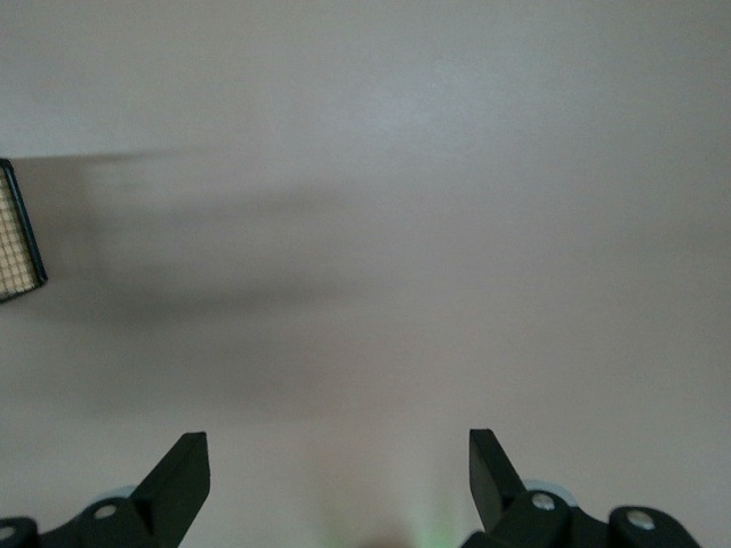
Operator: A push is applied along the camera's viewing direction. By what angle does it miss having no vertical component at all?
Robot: 74 deg.
